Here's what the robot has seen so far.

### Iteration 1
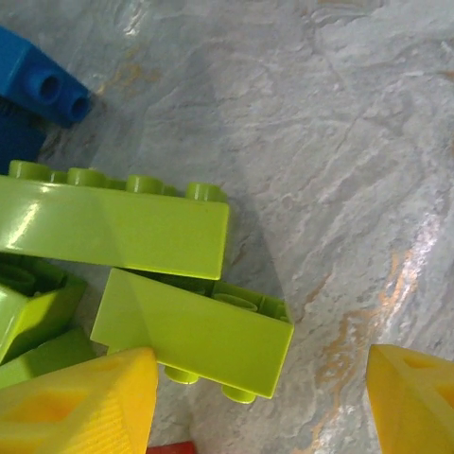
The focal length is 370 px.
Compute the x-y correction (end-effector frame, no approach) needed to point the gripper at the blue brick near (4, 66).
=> Slide 6 centimeters to the left and 7 centimeters up.

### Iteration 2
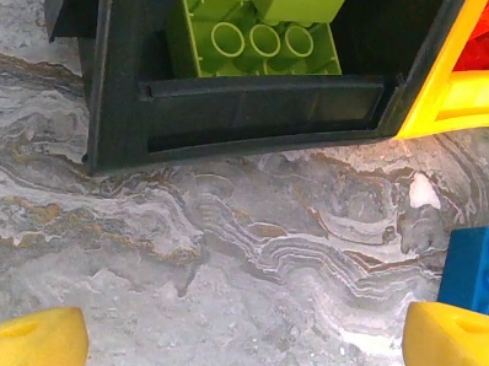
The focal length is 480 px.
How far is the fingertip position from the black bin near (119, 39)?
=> I'd put it at 7 centimeters.
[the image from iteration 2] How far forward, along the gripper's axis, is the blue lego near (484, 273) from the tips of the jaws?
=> 10 centimeters more.
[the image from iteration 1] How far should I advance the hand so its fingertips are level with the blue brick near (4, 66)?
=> 3 centimeters or so.
